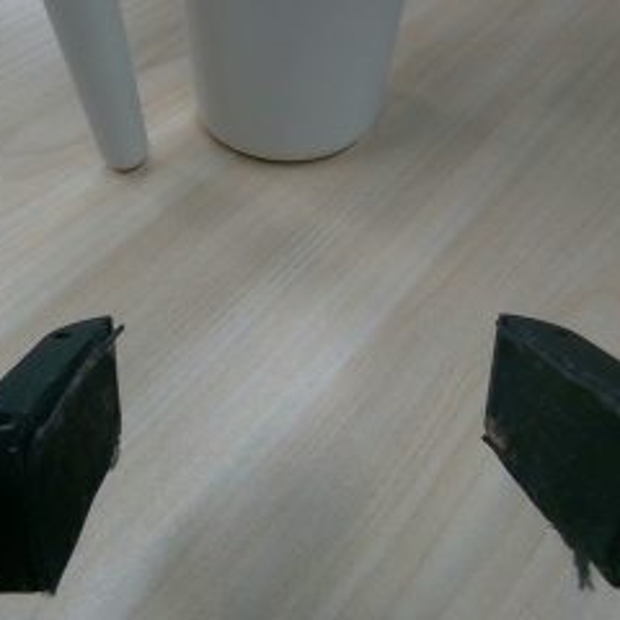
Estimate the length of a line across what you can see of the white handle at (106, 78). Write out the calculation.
Physical span ≈ 1.7 cm
Opposite edges: (78, 89), (131, 69)
Apparent span = sqrt((131 - 78)^2 + (89 - 69)^2) = 57 px
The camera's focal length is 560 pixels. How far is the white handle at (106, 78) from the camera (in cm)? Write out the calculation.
Distance from the camera = focal length * physical span / apparent span = 560 * 1.7 / 57 = 16.7 cm
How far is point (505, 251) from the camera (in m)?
0.18
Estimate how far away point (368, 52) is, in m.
0.18
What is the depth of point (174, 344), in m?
0.16
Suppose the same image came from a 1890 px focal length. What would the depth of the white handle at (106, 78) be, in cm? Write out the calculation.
Distance from the camera = focal length * physical span / apparent span = 1890 * 1.7 / 57 = 56.4 cm
